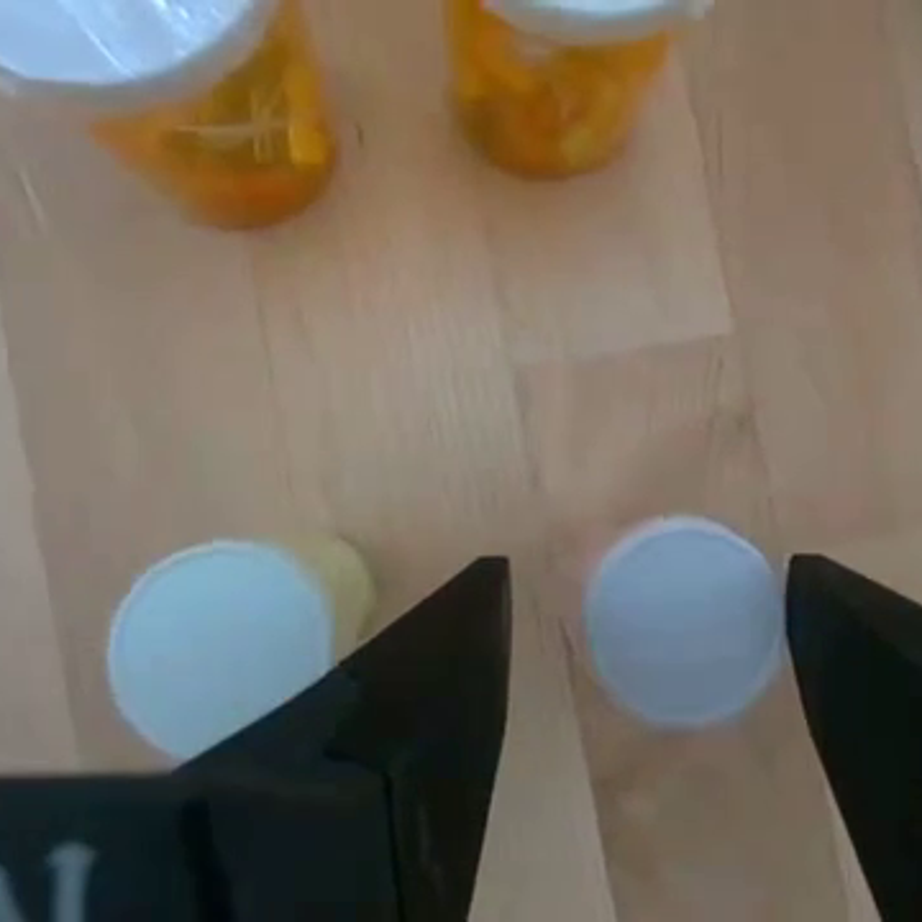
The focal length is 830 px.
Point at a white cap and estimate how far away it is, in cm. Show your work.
Pixel: (687, 618)
Endpoints: (683, 518), (683, 726)
Span in the image = 726 - 518 = 208 px
Actual span ≈ 2.6 cm
Distance from the camera = focal length × actual span / span in the image = 830 × 2.6 / 208 = 10.4 cm
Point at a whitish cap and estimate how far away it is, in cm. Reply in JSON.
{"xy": [116, 52], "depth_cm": 9.7}
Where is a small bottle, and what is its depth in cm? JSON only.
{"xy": [557, 60], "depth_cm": 12.1}
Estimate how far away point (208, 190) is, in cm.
14.3
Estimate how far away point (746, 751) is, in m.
0.167
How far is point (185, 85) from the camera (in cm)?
10.1
